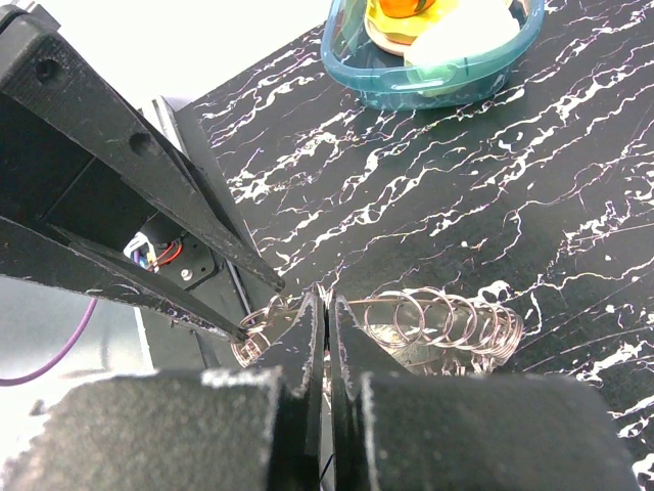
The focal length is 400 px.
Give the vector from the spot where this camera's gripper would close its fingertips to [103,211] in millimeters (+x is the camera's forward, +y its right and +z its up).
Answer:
(21, -96, 36)

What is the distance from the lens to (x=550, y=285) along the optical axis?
0.36 meters

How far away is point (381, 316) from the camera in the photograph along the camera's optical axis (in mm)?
398

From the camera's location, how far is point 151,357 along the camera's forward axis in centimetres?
45.0

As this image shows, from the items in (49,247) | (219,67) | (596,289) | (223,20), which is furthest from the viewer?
(219,67)

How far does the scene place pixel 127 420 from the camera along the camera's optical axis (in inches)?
1.25

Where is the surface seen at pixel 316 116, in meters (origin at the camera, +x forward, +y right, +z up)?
(0.560, -0.021, 0.187)

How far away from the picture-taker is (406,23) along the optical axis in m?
0.56

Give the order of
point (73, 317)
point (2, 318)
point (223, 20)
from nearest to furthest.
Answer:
point (73, 317) < point (2, 318) < point (223, 20)

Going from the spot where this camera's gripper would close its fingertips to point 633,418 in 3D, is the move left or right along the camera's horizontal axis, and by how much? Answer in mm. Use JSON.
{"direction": "right", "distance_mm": 26}

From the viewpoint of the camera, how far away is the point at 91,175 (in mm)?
156

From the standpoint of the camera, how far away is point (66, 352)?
49.3 centimetres

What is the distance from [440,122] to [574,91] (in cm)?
15.0

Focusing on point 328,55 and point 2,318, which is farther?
point 2,318

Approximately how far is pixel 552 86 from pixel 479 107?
3.31 inches

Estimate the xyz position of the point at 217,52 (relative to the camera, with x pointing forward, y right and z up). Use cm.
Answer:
(67.0, -19.2, 33.2)

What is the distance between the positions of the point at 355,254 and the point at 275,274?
0.27 m

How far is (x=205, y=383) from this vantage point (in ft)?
0.12

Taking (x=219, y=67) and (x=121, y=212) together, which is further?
(x=219, y=67)

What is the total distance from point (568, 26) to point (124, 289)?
59.7cm

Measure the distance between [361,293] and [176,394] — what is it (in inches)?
15.21

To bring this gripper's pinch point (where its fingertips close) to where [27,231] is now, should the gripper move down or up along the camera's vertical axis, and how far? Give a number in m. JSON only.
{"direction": "up", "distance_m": 0.025}

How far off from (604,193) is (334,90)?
365mm

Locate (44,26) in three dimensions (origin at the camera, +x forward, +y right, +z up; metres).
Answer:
(0.111, -0.080, 0.063)

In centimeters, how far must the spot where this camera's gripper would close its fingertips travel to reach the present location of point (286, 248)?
32.6

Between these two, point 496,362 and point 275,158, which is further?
point 275,158

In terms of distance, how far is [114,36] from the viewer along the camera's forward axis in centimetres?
59.2
